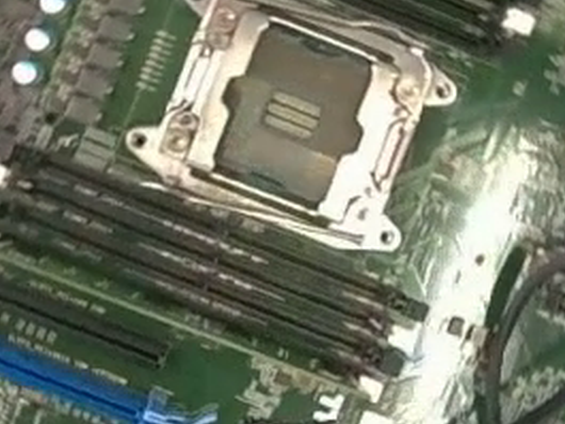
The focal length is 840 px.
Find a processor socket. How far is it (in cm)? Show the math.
Location: (297, 107)
Edges: (257, 216), (324, 16)
Apparent size = sqrt((324 - 257)^2 + (216 - 16)^2) = 211 px
Physical size: about 7.5 cm
Distance from the camera = focal length * physical size / apparent size = 840 * 7.5 / 211 = 29.9 cm
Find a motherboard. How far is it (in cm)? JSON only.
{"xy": [224, 135], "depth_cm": 29.8}
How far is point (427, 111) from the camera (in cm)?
30.3
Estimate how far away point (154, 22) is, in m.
0.301
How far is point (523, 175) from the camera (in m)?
0.304
